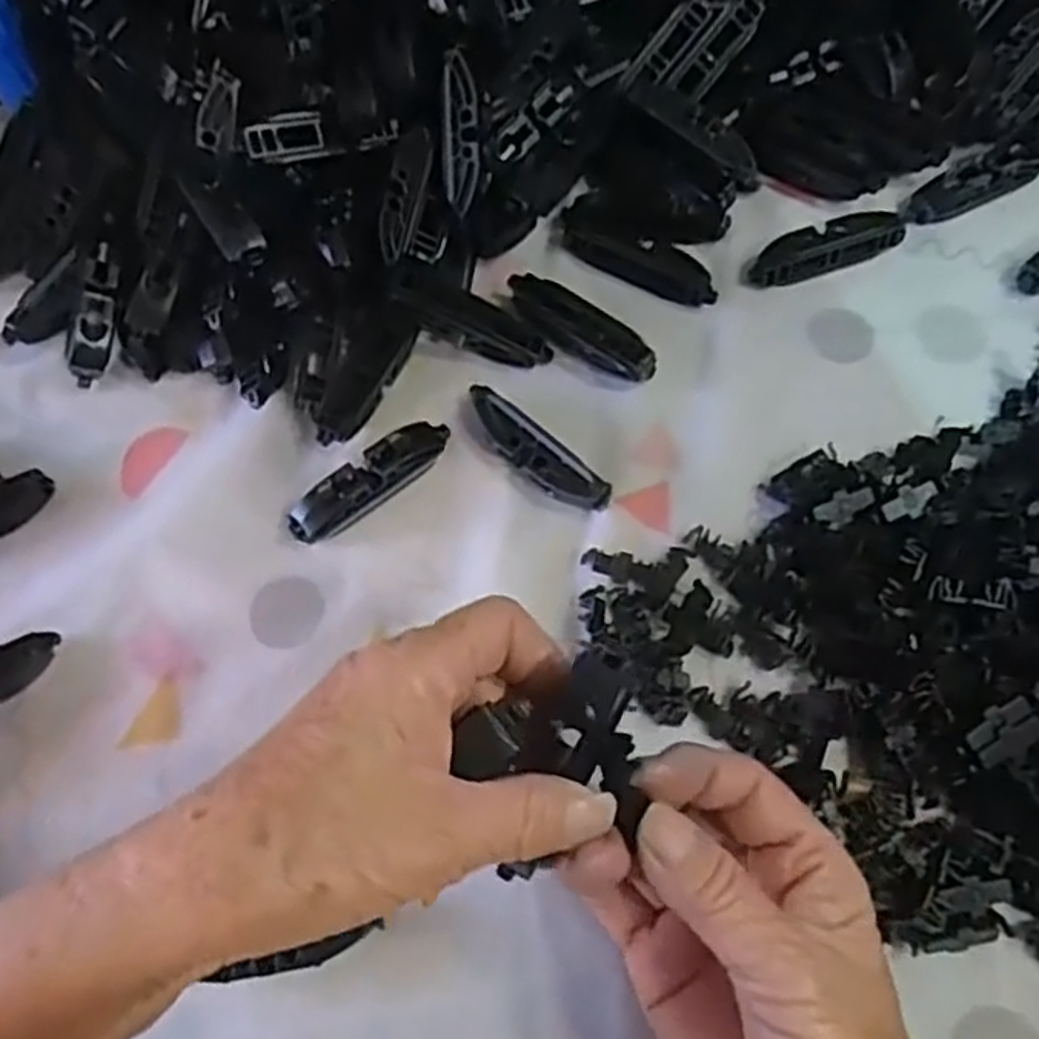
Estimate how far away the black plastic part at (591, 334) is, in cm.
44.5
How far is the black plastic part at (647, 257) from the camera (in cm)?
46.2
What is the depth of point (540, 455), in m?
0.41
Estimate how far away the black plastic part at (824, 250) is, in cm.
46.0
